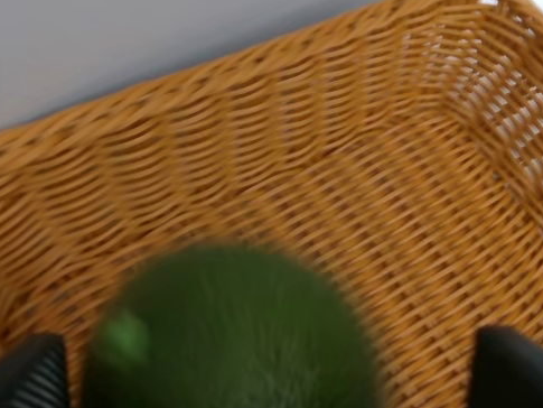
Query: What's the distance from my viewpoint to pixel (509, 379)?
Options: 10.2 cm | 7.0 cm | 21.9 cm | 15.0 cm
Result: 10.2 cm
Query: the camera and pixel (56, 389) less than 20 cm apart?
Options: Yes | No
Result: Yes
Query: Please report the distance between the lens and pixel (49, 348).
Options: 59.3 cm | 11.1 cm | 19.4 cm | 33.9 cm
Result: 11.1 cm
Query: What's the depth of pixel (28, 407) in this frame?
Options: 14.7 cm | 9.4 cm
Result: 9.4 cm
